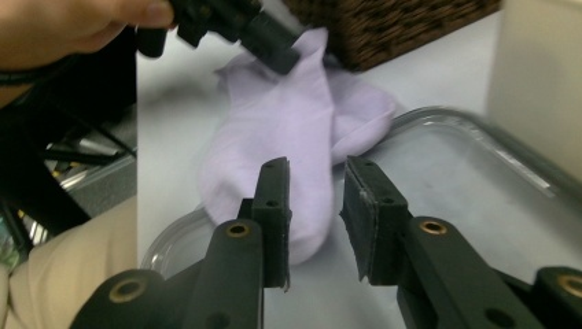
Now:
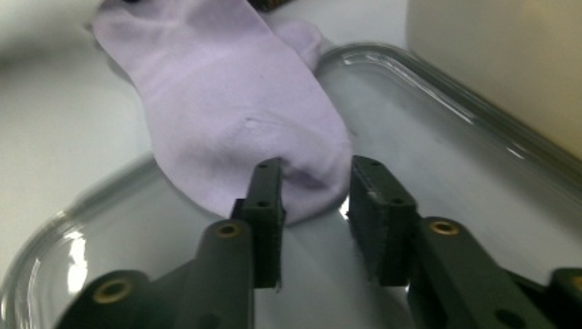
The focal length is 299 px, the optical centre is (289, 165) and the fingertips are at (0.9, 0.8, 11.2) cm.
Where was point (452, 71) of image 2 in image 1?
[528, 141]
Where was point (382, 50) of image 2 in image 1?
[460, 115]
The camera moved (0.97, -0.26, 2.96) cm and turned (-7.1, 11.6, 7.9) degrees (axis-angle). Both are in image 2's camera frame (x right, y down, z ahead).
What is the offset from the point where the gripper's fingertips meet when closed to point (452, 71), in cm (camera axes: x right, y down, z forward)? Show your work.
Match in image 1: (528, 141)
Lens distortion: small, but the point shifts too little to triangulate reliably
Depth by eye ≈ 12.9 cm
Right of the camera = (x − centre x) × depth ÷ focal length = (452 − 289) × 12.9 ÷ 299 = 7.0 cm
Down from the camera = (y − centre y) × depth ÷ focal length = (71 − 165) × 12.9 ÷ 299 = -4.1 cm
Offset = (right, down, depth) − fingertips = (7.0, -4.1, 12.9) − (0.9, 0.8, 11.2) = (6.1, -4.9, 1.7) cm
Between the fingers? no
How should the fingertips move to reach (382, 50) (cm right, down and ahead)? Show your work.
Match in image 1: (460, 115)
Lens distortion: small
Without the rotation = (460, 115) rotated by (7.1, -11.6, -7.9) degrees = (381, 64)
Shift in y = 64 − 50 = 14 px
Pixels from centre = 64 − 165 = -101 px
Depth = (focal length × move down − pixels from centre × move ahead) ÷ shift = (299 × (-0.26) − (-101) × 2.96) ÷ 14 = (-77.74 − (-298.96)) ÷ 14 = 221.22 ÷ 14 = 15.8 cm
Right of the camera = (x − centre x) × depth ÷ focal length = (382 − 289) × 15.8 ÷ 299 = 4.9 cm
Down from the camera = (y − centre y) × depth ÷ focal length = (50 − 165) × 15.8 ÷ 299 = -6.1 cm
Offset = (right, down, depth) − fingertips = (4.9, -6.1, 15.8) − (0.9, 0.8, 11.2) = (4.0, -6.9, 4.6) cm
Between the fingers? no
